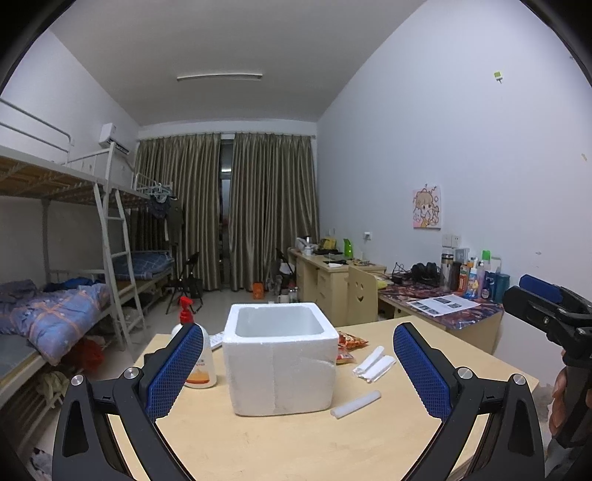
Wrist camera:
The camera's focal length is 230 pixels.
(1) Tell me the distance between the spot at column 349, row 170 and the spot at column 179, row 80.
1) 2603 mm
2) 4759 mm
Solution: 1)
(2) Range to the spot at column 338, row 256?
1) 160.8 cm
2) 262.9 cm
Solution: 2)
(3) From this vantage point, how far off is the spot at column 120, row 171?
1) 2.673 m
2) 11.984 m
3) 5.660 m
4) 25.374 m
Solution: 1)
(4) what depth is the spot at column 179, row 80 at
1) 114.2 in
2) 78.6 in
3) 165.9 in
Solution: 2)
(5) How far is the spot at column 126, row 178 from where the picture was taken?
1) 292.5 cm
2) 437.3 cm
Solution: 1)
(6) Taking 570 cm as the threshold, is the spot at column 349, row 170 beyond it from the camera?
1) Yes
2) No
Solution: 2)
